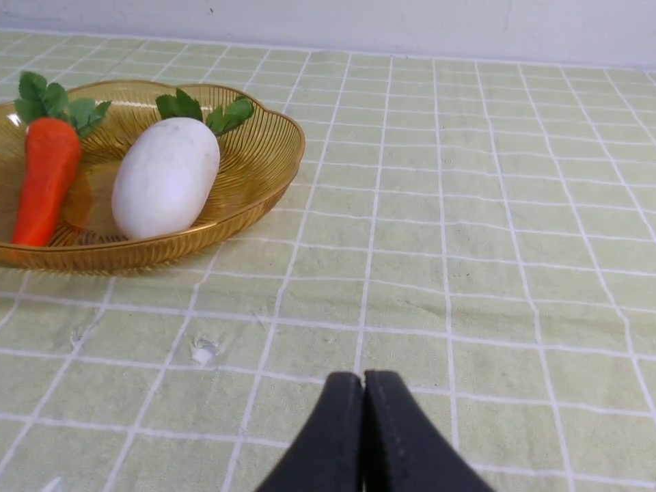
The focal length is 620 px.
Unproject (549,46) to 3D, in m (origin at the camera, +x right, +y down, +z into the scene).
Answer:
(0.253, -0.228, 0.710)

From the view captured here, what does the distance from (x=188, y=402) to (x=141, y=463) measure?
0.119 feet

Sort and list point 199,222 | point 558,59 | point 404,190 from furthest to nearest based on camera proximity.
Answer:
1. point 558,59
2. point 404,190
3. point 199,222

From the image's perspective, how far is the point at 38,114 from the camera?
1.586ft

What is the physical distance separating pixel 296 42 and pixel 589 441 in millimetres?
599

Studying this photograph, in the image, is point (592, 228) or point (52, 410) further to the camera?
point (592, 228)

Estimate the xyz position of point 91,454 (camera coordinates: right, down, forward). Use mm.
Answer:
(-102, 90, 270)

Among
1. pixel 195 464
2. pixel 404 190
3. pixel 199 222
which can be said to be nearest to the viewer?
pixel 195 464

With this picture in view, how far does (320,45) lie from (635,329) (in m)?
0.530

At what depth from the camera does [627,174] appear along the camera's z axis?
1.617 feet

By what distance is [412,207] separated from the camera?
44.7cm

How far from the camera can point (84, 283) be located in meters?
0.360

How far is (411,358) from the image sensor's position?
0.319 m

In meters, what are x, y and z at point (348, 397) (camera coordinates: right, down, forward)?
(0.003, 0.025, 0.101)

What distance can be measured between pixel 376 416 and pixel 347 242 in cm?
31.4

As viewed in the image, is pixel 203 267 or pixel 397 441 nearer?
pixel 397 441

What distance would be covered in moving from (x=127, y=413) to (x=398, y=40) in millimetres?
574

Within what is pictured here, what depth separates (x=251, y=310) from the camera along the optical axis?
0.348 meters

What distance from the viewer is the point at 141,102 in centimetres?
52.6

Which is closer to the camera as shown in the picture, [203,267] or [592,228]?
[203,267]

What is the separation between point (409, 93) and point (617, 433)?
426 millimetres

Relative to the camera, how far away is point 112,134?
20.45 inches

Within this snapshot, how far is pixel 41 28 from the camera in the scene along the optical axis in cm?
78.6
